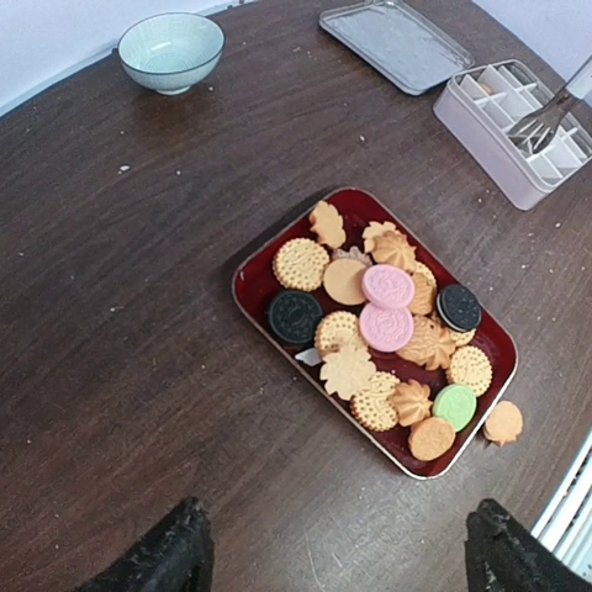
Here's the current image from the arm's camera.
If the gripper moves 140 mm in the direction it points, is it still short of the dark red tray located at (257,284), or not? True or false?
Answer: true
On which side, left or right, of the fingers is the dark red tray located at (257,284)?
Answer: left
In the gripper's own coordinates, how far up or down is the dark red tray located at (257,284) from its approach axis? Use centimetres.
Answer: 3.6 down
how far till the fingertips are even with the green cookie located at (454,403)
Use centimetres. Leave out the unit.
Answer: 21.3
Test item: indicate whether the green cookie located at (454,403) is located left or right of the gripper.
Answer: right
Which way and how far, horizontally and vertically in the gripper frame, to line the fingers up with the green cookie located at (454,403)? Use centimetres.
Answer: 9.9 right; 12.7 down
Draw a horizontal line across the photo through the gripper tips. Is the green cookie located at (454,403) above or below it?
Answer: above
